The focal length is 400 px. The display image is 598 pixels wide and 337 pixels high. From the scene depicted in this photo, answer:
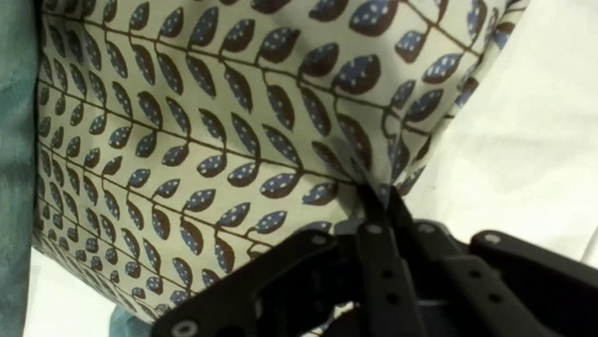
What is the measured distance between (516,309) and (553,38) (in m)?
0.222

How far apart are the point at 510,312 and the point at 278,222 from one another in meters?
0.125

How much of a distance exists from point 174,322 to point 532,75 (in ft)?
0.849

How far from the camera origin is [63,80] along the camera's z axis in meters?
0.244

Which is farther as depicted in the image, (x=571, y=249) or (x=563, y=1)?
(x=571, y=249)

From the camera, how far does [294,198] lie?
7.57 inches

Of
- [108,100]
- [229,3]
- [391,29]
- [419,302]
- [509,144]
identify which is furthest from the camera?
[509,144]

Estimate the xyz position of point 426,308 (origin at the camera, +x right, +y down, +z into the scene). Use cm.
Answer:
(3.0, 3.3, 9.4)

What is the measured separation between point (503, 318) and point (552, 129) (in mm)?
224

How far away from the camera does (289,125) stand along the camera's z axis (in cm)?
17.8

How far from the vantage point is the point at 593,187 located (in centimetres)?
25.8

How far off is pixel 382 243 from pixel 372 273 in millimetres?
22

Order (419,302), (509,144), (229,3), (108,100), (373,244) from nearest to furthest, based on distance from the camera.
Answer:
(419,302) → (373,244) → (229,3) → (108,100) → (509,144)

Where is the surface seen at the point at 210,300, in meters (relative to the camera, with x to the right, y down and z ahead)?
(-0.021, 0.031, 0.094)

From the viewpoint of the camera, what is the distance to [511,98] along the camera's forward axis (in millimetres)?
262

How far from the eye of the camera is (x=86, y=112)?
0.791ft

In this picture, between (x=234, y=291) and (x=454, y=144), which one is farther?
(x=454, y=144)

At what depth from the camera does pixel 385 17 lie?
0.483 ft

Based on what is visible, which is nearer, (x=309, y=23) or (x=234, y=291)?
(x=234, y=291)

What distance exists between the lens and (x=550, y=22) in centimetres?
24.2

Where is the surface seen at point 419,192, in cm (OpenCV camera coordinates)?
(9.1, 1.8, 30.0)

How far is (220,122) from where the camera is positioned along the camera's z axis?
19.8 centimetres

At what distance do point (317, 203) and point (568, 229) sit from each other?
191 millimetres
